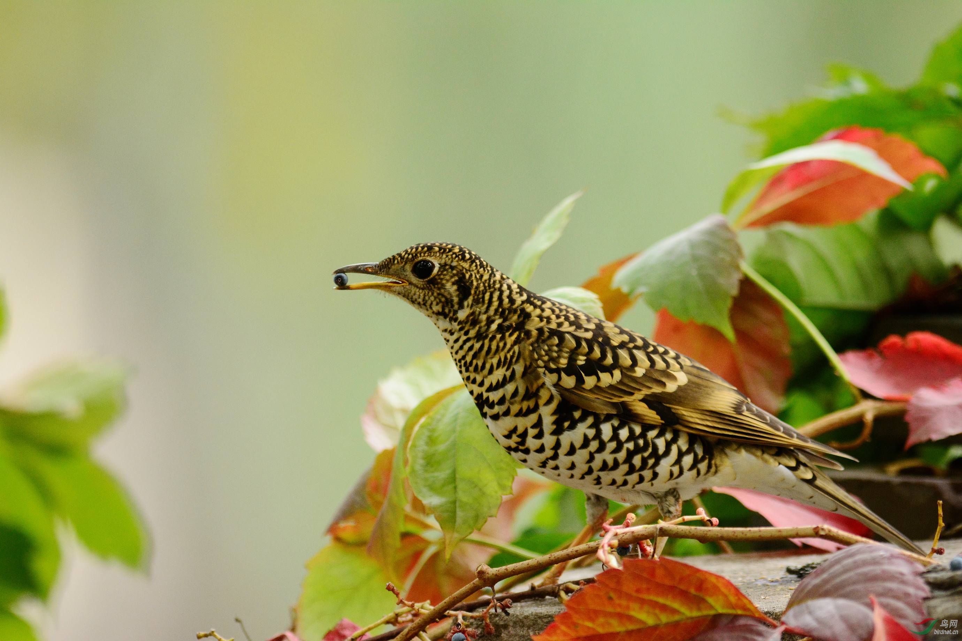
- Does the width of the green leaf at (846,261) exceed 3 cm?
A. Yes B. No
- A
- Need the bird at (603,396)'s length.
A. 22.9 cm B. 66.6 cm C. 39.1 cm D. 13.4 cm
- A
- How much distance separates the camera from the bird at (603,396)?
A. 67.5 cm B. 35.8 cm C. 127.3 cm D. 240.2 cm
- B
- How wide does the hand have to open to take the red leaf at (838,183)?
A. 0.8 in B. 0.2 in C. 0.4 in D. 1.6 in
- D
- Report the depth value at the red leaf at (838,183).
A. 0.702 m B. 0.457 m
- B
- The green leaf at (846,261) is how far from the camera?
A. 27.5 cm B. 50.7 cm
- B
